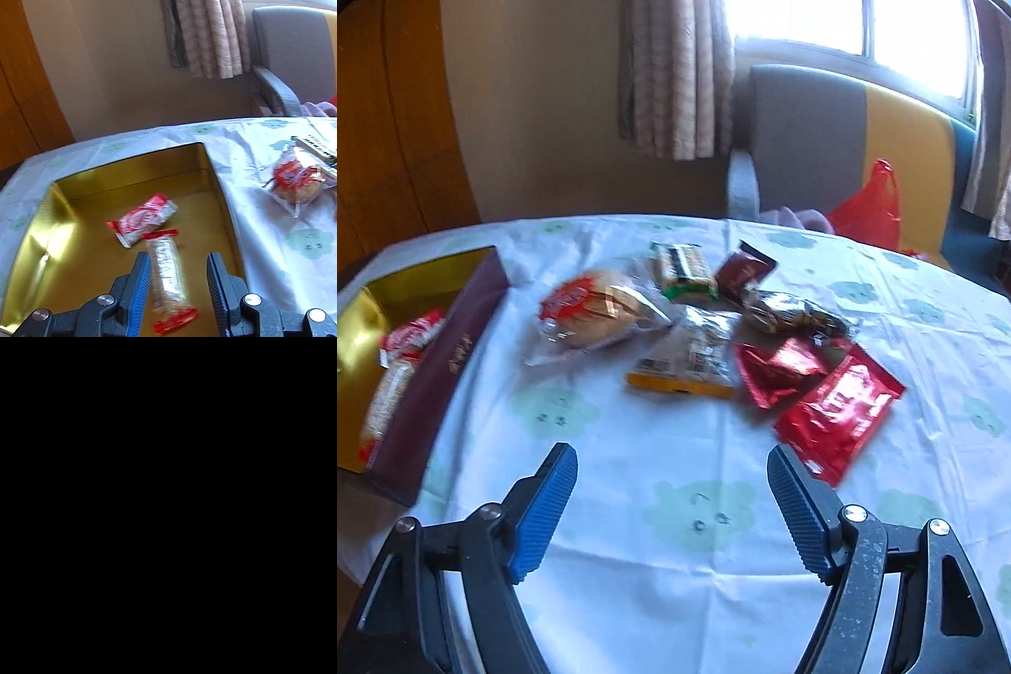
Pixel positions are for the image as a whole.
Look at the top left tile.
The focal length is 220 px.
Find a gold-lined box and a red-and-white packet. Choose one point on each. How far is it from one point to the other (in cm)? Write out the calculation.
Gold-lined box: at (58, 221), depth ~ 34.7 cm
Red-and-white packet: at (144, 219), depth ~ 28.7 cm
Gap across the image ~ 16.8 cm
Depth gap = 34.7 - 28.7 = 6.0 cm
Distance = sqrt(gap across the image**2 + depth gap**2) = sqrt(16.8**2 + 6.0**2) = 17.8 cm
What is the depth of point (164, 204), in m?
0.31
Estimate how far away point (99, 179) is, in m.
0.36
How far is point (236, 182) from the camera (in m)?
0.32
